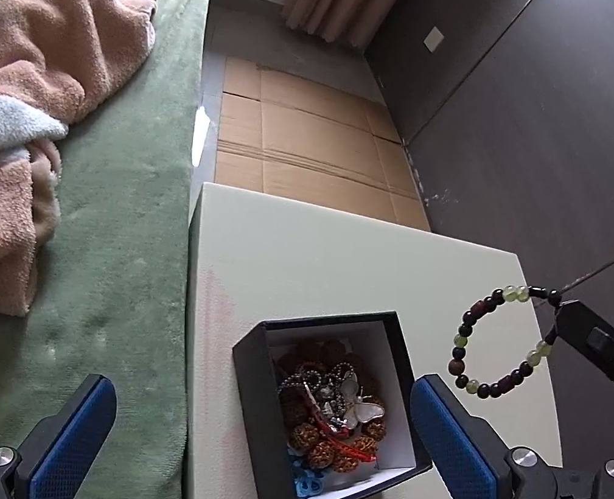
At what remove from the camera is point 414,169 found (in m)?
1.253

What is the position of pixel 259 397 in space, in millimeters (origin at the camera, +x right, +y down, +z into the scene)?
(-26, 85, 201)

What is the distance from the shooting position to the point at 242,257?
0.941 feet

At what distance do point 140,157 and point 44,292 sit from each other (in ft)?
0.470

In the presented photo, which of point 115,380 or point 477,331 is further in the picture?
point 477,331

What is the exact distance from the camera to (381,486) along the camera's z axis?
0.188m

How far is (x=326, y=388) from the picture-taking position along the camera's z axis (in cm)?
23.3

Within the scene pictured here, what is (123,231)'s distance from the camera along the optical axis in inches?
9.94

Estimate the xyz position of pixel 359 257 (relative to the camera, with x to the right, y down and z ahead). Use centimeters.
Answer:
(4.9, 0.7, 34.3)

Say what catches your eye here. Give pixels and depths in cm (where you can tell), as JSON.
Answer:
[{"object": "bed", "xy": [124, 244], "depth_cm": 24.8}, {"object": "open box", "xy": [322, 417], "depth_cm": 22.0}, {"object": "dangling bracelet", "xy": [498, 341]}, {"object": "worktop", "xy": [319, 249], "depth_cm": 32.6}]

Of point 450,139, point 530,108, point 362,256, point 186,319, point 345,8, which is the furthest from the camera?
point 345,8

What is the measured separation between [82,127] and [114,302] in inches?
6.76

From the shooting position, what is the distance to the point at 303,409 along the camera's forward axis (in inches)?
8.68

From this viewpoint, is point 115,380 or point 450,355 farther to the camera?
point 450,355

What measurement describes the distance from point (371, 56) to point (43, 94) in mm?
1663

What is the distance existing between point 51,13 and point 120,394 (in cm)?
34.4

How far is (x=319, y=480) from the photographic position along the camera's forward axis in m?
0.212

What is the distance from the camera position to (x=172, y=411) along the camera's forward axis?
8.25 inches
